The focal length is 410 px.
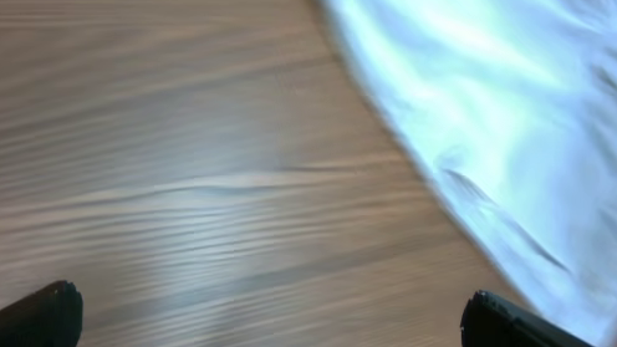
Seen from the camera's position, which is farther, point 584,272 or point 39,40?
point 584,272

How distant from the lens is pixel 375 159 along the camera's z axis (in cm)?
33.6

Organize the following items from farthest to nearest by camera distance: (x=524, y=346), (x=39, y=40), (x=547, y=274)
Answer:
(x=547, y=274) > (x=39, y=40) > (x=524, y=346)

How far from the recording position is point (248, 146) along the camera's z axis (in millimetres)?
296

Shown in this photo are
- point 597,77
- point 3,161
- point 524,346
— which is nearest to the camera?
point 524,346

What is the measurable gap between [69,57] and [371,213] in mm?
247

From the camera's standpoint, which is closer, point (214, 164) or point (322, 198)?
point (214, 164)

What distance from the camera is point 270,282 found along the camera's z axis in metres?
0.279

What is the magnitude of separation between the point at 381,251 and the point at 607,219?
0.860ft

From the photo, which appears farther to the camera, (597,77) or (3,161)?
(597,77)

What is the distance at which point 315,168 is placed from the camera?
31.3 centimetres

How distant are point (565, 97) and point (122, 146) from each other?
1.440 feet

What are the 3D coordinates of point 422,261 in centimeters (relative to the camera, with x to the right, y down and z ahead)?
(8.9, 7.0, 33.0)

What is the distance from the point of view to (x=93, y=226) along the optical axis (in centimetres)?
24.4

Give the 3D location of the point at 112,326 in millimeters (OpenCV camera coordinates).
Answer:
(-118, 93, 236)

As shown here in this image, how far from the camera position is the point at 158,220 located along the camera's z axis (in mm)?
260

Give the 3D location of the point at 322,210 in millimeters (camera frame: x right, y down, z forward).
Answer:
(10, 28, 308)

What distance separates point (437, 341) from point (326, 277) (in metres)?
0.102

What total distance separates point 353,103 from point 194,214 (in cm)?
16.0

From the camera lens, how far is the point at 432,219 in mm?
343

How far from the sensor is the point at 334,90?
0.336m

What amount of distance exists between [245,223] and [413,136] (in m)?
0.168

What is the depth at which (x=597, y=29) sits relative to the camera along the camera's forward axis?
1.579 feet
